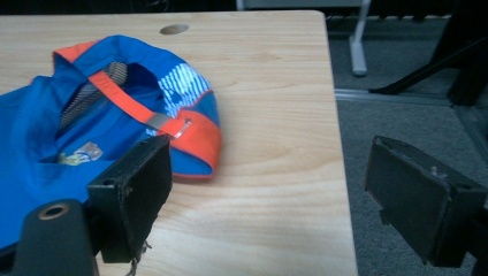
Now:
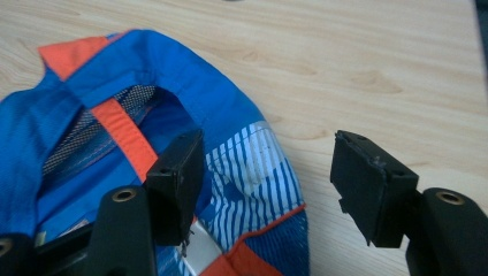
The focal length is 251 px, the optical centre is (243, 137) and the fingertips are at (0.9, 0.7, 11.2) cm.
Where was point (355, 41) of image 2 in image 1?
[253, 41]
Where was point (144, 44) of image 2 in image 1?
[117, 42]
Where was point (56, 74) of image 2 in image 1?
[67, 59]
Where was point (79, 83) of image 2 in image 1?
[81, 63]
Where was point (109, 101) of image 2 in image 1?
[100, 72]
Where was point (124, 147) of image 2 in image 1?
[111, 97]
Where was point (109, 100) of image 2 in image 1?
[99, 71]
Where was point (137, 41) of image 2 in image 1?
[113, 41]
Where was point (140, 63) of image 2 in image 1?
[116, 51]
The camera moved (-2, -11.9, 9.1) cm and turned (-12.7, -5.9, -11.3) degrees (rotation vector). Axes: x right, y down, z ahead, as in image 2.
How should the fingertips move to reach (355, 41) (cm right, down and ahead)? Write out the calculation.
Match in image 1: (253, 41)
Lens distortion: small
With the camera's turn undone = (253, 41) rotated by (12.7, 5.9, 11.3) degrees = (309, -24)
Parallax in y = -24 − 41 = -65 px
Pixels from centre = -24 − 137 = -161 px
Depth = (focal length × move down − pixels from centre × move ahead) ÷ parallax = (251 × (-11.9) − (-161) × 9.1) ÷ (-65) = (-2986.9 − (-1465.1)) ÷ (-65) = -1521.8 ÷ (-65) = 23.4 cm
Right of the camera = (x − centre x) × depth ÷ focal length = (355 − 243) × 23.4 ÷ 251 = 10.4 cm
Down from the camera = (y − centre y) × depth ÷ focal length = (41 − 137) × 23.4 ÷ 251 = -8.9 cm
Offset = (right, down, depth) − fingertips = (10.4, -8.9, 23.4) − (0.9, 0.7, 11.2) = (9.5, -9.6, 12.2) cm
Is that point where the fingertips would close? no
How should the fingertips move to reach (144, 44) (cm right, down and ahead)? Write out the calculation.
Match in image 1: (117, 42)
Lens distortion: small
With the camera's turn undone = (117, 42) rotated by (12.7, 5.9, 11.3) degrees = (162, -46)
Parallax in y = -46 − 44 = -90 px
Pixels from centre = -46 − 137 = -183 px
Depth = (focal length × move down − pixels from centre × move ahead) ÷ parallax = (251 × (-11.9) − (-183) × 9.1) ÷ (-90) = (-2986.9 − (-1665.3)) ÷ (-90) = -1321.6 ÷ (-90) = 14.7 cm
Right of the camera = (x − centre x) × depth ÷ focal length = (144 − 243) × 14.7 ÷ 251 = -5.8 cm
Down from the camera = (y − centre y) × depth ÷ focal length = (44 − 137) × 14.7 ÷ 251 = -5.4 cm
Offset = (right, down, depth) − fingertips = (-5.8, -5.4, 14.7) − (0.9, 0.7, 11.2) = (-6.7, -6.1, 3.5) cm
Is that point where the fingertips would close? no
